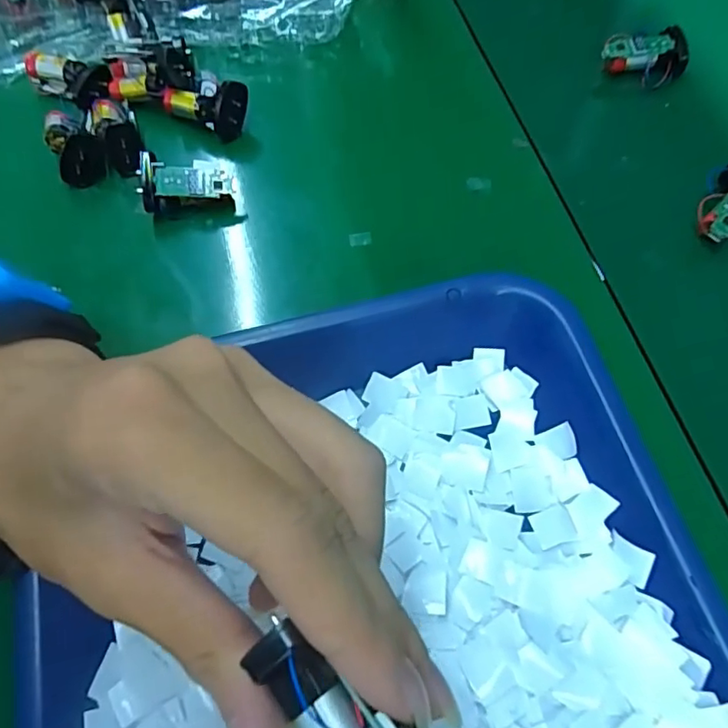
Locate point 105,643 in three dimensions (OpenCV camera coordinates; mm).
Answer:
(-102, 110, 218)

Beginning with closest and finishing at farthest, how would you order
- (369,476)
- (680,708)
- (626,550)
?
(369,476) → (680,708) → (626,550)

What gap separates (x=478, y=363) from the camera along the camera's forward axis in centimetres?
27.7

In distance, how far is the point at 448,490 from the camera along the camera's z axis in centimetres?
24.9

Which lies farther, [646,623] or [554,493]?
[554,493]

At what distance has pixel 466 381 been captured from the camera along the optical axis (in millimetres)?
273

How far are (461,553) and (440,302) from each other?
0.369 feet

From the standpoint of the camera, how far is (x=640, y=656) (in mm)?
202

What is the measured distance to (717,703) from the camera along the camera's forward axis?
0.634ft

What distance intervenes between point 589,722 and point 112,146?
14.21 inches

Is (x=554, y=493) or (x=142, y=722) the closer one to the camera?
(x=142, y=722)

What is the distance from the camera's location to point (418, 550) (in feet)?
0.771

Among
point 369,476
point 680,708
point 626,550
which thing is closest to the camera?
point 369,476

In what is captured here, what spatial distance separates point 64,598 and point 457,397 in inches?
7.23

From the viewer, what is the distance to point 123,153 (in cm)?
32.7

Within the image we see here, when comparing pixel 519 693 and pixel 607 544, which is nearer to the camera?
pixel 519 693

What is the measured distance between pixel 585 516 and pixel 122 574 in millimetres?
182

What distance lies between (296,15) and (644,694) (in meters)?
0.426

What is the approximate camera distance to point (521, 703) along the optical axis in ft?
0.645

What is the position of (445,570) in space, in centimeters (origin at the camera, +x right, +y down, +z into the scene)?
(3.3, 8.4, 22.5)

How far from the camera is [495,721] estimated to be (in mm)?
194

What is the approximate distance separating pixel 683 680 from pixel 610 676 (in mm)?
26

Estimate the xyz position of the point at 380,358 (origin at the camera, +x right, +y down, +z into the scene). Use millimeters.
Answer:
(8, -3, 270)
